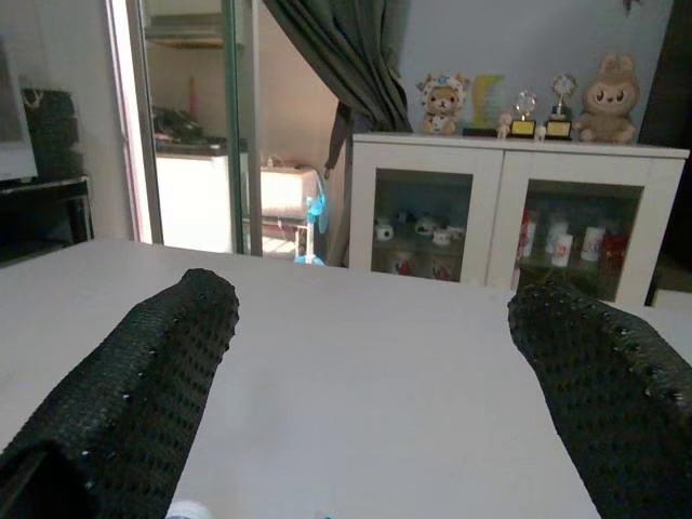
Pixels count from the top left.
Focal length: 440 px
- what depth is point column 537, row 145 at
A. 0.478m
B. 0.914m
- B. 0.914m
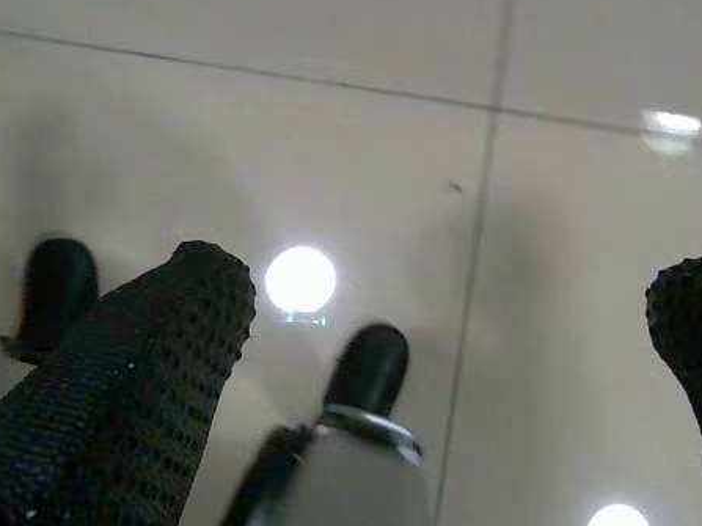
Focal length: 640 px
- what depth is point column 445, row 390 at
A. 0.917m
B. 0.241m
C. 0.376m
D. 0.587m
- D. 0.587m
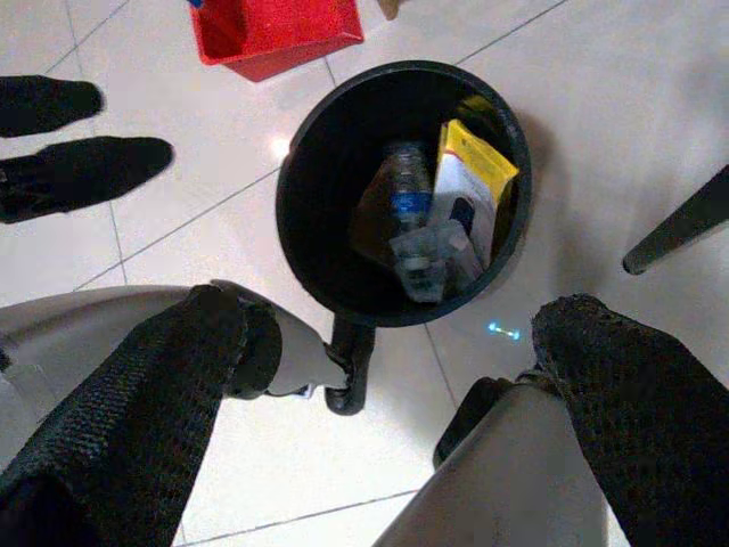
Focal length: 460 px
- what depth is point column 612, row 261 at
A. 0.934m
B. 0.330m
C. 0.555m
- C. 0.555m
